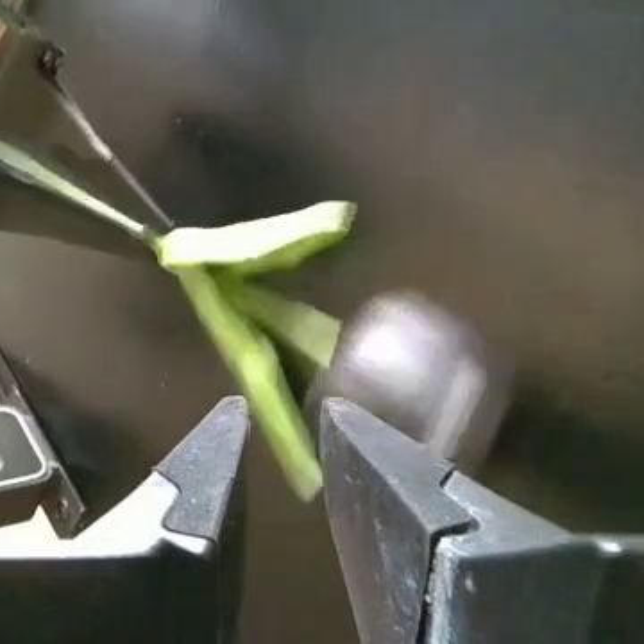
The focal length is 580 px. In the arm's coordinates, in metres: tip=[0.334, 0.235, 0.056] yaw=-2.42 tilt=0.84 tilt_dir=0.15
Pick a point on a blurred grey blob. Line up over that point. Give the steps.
Blurred grey blob: pixel (408, 365)
Where the gripper would land: (393, 408)
Gap right in the image ~ 0.002 m
Gap up in the image ~ 0.010 m
Image right, in the arm's axes = (cos(yaw), sin(yaw)) = (cos(-2.42), sin(-2.42)) = (-0.751, -0.661)
Image up, in the arm's axes = (-sin(yaw), cos(yaw)) = (0.661, -0.751)
Move = gap right * image right + gap up * image up = 0.002 * (-0.751, -0.661) + 0.010 * (0.661, -0.751) = (0.005, -0.009) m
New position = tip + move = (0.334, 0.235) + (0.005, -0.009) = (0.339, 0.226) m
Length of the move = sqrt(0.005**2 + (-0.009)**2) = 0.010 m
Lined up before moving (within 0.02 m)? 0.010 < 0.02, so yes
